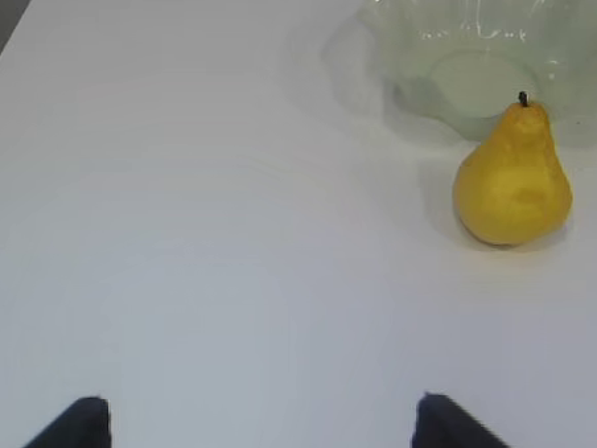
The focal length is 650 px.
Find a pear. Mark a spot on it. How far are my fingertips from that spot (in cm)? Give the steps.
Where the fingertips would meet: pixel (260, 443), depth: about 12.0 cm
Pear: pixel (513, 180), depth: about 39.2 cm
Ahead = object depth - fingertip depth = 39.2 - 12.0 = 27.2 cm
Right of the fingertips: about 15.7 cm
Down from the fingertips: about -8.7 cm
Straight-line distance = sqrt(ahead^2 + right^2 + down^2) = sqrt(27.2^2 + 15.7^2 + (-8.7)^2) = 32.6 cm
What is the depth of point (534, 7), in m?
0.57
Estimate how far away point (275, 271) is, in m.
0.43
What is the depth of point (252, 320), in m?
0.41
